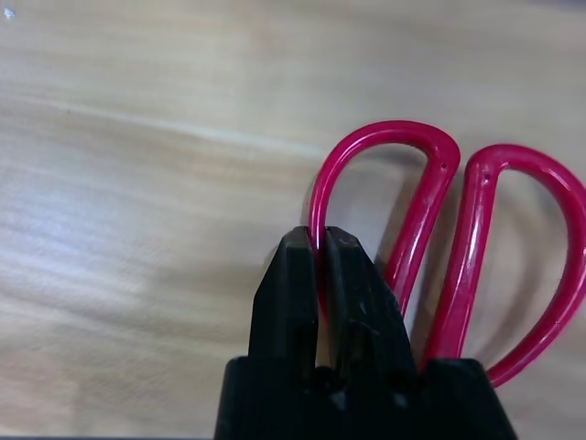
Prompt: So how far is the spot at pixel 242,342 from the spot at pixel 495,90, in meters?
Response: Roughly 0.146 m.

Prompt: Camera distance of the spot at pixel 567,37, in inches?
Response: Roughly 6.3 in.

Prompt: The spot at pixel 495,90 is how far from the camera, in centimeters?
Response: Roughly 15.3 cm.

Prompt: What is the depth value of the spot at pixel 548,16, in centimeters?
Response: Roughly 16.4 cm.

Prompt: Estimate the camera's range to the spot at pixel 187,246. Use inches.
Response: Roughly 5.2 in.

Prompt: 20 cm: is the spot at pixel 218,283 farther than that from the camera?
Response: Nope.

